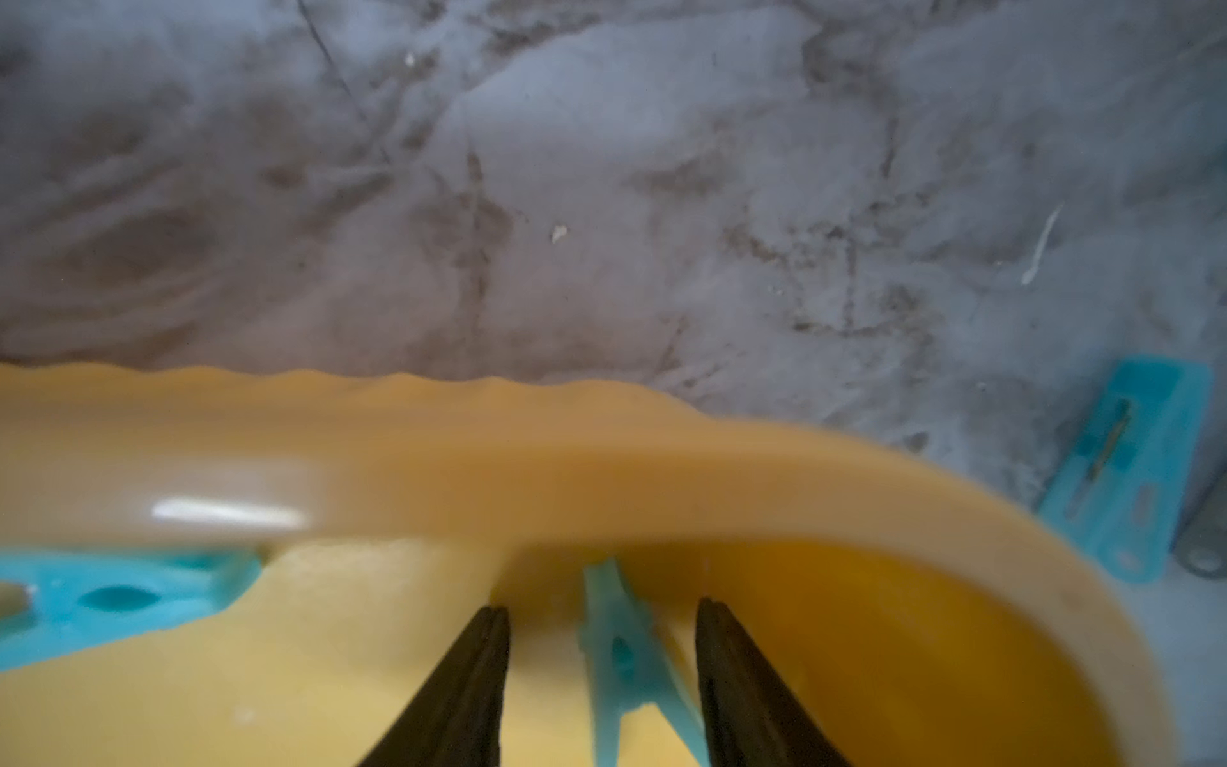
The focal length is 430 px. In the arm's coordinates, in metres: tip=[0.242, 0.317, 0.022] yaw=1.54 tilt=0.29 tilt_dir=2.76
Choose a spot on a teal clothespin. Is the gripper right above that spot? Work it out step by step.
Teal clothespin: at (100, 597)
Going straight down, the gripper lands at: (604, 605)
Gap right in the picture ≈ -0.087 m
Gap up in the picture ≈ 0.020 m
Picture right, in the arm's axes = (cos(yaw), sin(yaw)) = (cos(1.54), sin(1.54)) = (0.031, 1.000)
Picture up, in the arm's axes = (-sin(yaw), cos(yaw)) = (-1.000, 0.031)
Move = gap right × picture right + gap up × picture up = -0.087 × (0.031, 1.000) + 0.020 × (-1.000, 0.031) = (-0.023, -0.086) m
Goal = tip + move = (0.242, 0.317) + (-0.023, -0.086) = (0.219, 0.231) m
Length of the move = √((-0.023)² + (-0.086)²) = 0.089 m
Lined up (within 0.02 m)? 0.089 ≥ 0.02, so no
